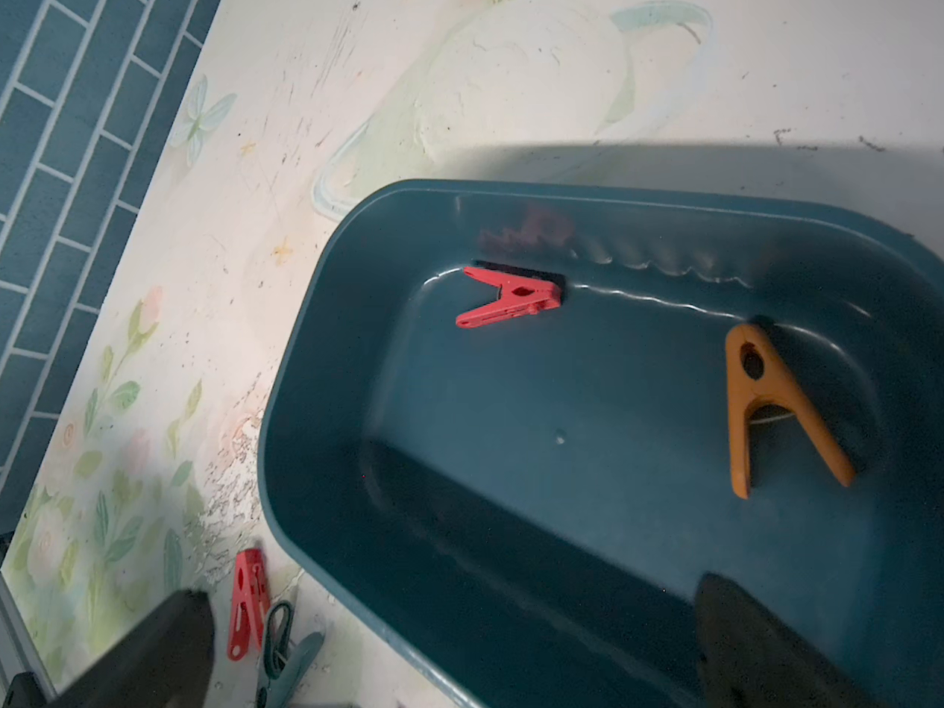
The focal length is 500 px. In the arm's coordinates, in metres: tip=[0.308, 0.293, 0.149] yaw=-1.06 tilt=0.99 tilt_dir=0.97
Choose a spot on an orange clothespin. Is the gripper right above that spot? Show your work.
Orange clothespin: pixel (763, 383)
Going straight down, the gripper lands at: (631, 570)
Error right in the picture ≈ 0.057 m
Error up in the picture ≈ 0.060 m
Picture right, in the arm's axes = (cos(yaw), sin(yaw)) = (cos(-1.06), sin(-1.06)) = (0.489, -0.872)
Picture up, in the arm's axes = (-sin(yaw), cos(yaw)) = (0.872, 0.489)
Move = error right × picture right + error up × picture up = 0.057 × (0.489, -0.872) + 0.060 × (0.872, 0.489) = (0.080, -0.020) m
Goal = tip + move = (0.308, 0.293) + (0.080, -0.020) = (0.388, 0.273) m
Distance to move = √(0.080² + (-0.020)²) = 0.082 m
Lined up (within 0.02 m)? 0.082 ≥ 0.02, so no
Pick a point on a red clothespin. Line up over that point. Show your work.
Red clothespin: pixel (250, 579)
Going straight down, the gripper lands at: (631, 570)
Error right in the picture ≈ -0.222 m
Error up in the picture ≈ -0.014 m
Picture right, in the arm's axes = (cos(yaw), sin(yaw)) = (cos(-1.06), sin(-1.06)) = (0.489, -0.872)
Picture up, in the arm's axes = (-sin(yaw), cos(yaw)) = (0.872, 0.489)
Move = error right × picture right + error up × picture up = -0.222 × (0.489, -0.872) + (-0.014) × (0.872, 0.489) = (-0.121, 0.187) m
Goal = tip + move = (0.308, 0.293) + (-0.121, 0.187) = (0.187, 0.480) m
Distance to move = √((-0.121)² + 0.187²) = 0.223 m
Lined up before the move (within 0.02 m)? 0.223 ≥ 0.02, so no
